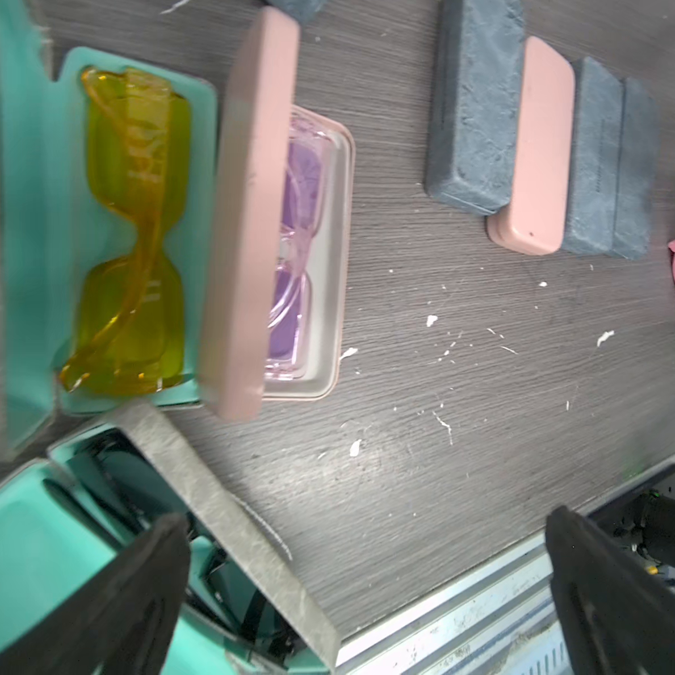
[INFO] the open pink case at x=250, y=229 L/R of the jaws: Left.
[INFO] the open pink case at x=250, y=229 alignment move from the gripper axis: Left 43 mm; up 52 mm.
